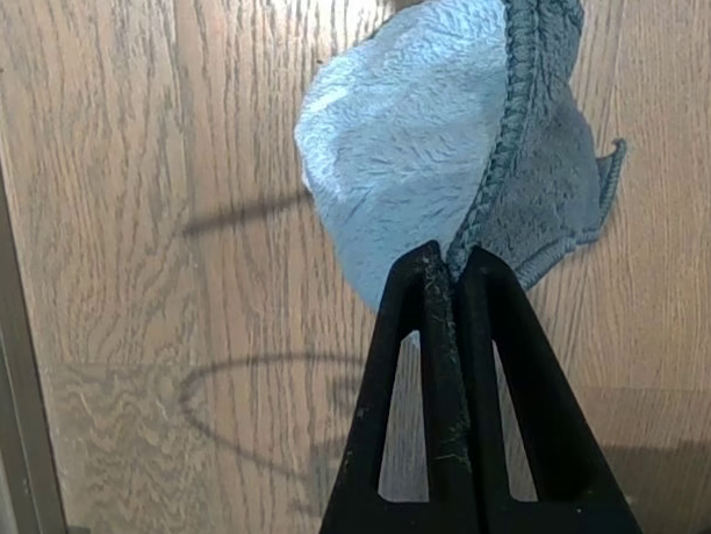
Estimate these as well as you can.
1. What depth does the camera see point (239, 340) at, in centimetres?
Approx. 54.3 cm.
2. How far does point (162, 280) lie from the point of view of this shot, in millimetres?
Approx. 530 mm.
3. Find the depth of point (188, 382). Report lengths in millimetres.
Approx. 561 mm.
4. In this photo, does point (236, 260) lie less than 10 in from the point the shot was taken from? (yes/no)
No.
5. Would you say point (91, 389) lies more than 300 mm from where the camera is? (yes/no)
Yes.
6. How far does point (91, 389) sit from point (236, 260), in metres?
Approx. 0.160 m.
